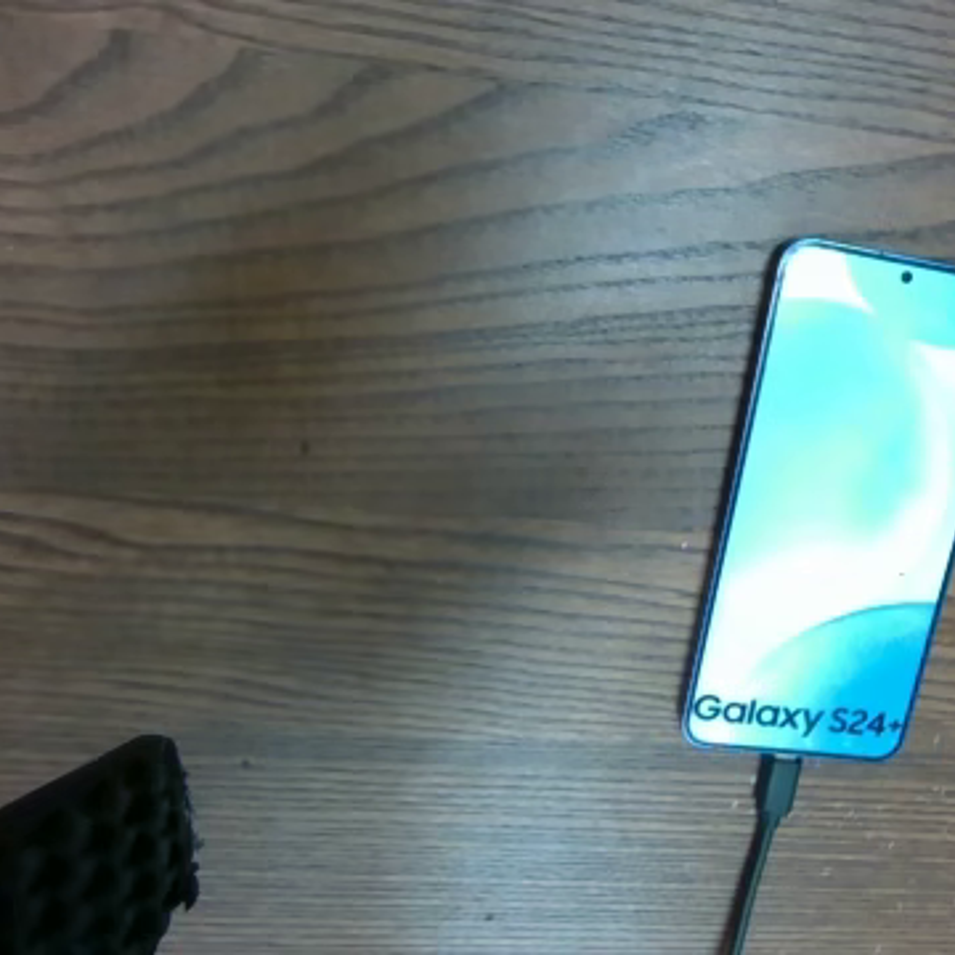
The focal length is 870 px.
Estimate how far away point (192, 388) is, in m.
0.235
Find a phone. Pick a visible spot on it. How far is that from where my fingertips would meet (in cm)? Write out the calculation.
Where the fingertips would meet: pixel (601, 784), depth ≈ 9.5 cm
Phone: pixel (887, 330), depth ≈ 24.7 cm
Forward = object depth - fingertip depth = 24.7 - 9.5 = 15.2 cm
Right of the fingertips ≈ 8.1 cm
Down from the fingertips ≈ -7.7 cm
Distance = √(forward² + right² + down²) = √(15.2² + 8.1² + (-7.7)²) = 18.9 cm
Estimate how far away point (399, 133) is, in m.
0.226
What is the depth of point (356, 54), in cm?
22.0
